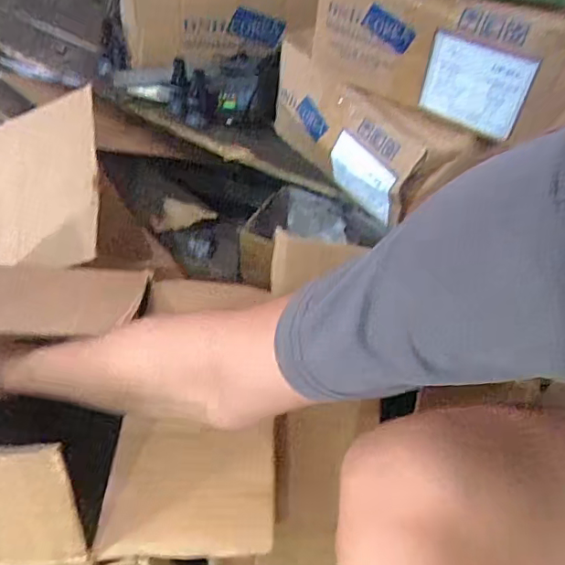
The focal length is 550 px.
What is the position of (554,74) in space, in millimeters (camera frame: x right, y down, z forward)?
(255, -195, 514)

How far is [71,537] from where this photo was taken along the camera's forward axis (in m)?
0.393

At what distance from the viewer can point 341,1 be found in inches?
21.86

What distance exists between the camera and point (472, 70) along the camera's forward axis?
52.6 cm

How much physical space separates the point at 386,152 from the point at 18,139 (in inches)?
20.21

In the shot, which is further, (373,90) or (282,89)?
(282,89)

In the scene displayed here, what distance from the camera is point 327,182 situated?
0.710m

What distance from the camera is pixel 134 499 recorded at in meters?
0.445

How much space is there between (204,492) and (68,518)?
0.106 m

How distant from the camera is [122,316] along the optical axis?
54.0 centimetres

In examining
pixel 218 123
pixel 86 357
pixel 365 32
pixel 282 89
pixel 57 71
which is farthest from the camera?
pixel 57 71

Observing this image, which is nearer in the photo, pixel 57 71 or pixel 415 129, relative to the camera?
pixel 415 129

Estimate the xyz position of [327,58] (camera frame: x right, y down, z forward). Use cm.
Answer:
(5.1, -25.2, 61.6)

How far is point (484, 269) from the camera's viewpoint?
251 millimetres

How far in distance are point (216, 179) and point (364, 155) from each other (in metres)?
0.361

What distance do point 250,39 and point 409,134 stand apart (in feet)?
1.165

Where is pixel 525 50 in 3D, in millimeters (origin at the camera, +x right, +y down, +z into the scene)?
(218, -208, 491)

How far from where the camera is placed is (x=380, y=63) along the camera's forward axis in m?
0.578

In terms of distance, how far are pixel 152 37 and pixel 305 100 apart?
312mm

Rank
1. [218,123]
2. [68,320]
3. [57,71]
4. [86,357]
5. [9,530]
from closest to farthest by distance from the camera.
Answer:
[9,530], [86,357], [68,320], [218,123], [57,71]

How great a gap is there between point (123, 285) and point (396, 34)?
38.2 cm

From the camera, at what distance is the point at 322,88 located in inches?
25.18
